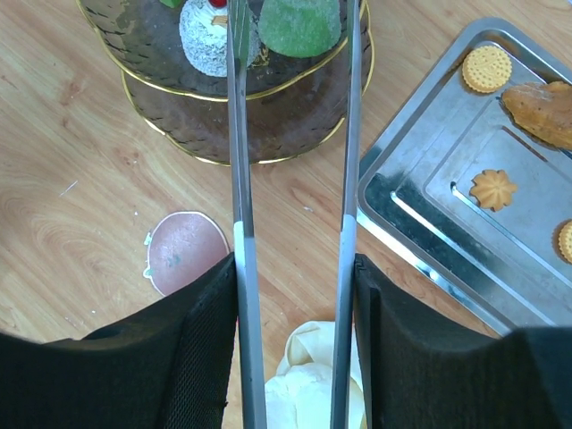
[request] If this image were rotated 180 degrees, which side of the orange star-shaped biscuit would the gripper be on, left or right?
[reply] Right.
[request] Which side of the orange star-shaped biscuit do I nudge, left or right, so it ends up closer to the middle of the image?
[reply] Right.
